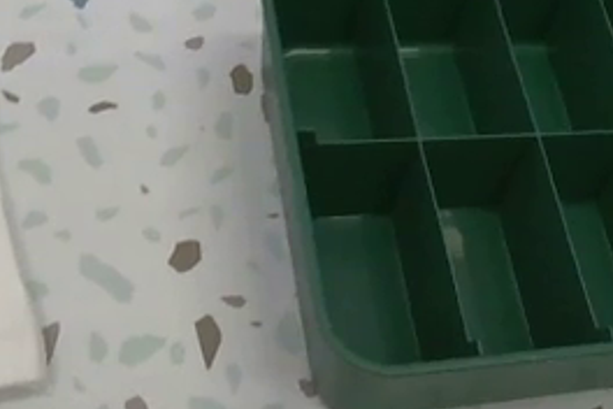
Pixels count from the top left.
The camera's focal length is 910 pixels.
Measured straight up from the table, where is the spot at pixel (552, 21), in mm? 26 millimeters
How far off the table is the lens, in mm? 397 millimeters
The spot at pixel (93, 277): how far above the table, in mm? 0 millimeters
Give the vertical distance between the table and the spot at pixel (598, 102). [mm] 36 millimeters
